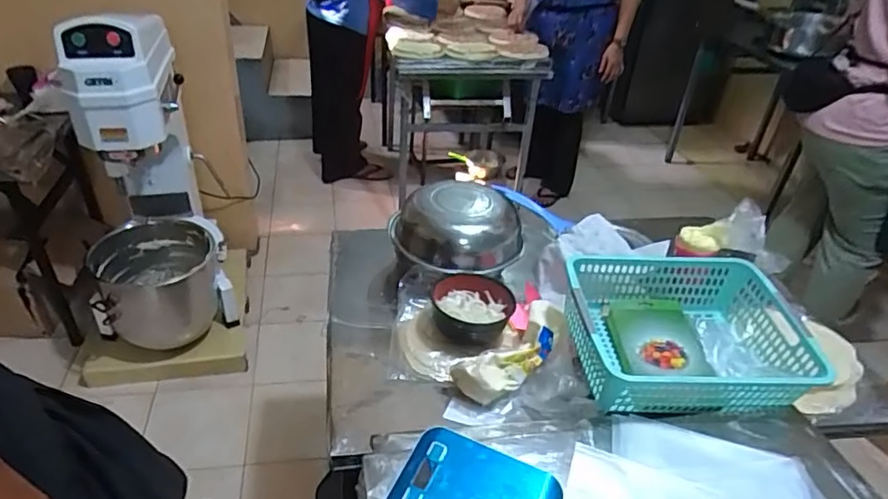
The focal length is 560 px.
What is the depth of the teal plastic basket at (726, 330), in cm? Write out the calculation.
Edges: (569, 333), (811, 335)
True size ~ 35.9 cm
Size in pixels = sqrt((811 - 569)**2 + (335 - 333)**2) = 242 px
Distance = focal length * true size / size in pixels = 560 * 35.9 / 242 = 83.1 cm
